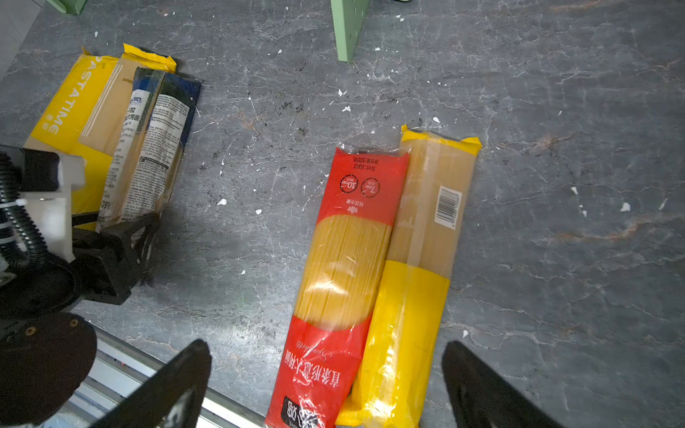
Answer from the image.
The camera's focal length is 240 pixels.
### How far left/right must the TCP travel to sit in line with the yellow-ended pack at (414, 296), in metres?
right 0.077 metres

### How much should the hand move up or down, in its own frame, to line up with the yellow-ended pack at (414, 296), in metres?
down 0.075 metres

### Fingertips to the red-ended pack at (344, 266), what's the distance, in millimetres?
150 millimetres

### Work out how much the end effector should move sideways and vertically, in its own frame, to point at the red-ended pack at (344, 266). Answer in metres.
right 0.013 metres, then down 0.066 metres

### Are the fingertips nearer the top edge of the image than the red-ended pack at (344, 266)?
no

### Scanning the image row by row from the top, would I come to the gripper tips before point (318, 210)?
no

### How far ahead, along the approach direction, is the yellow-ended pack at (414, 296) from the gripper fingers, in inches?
4.1 inches

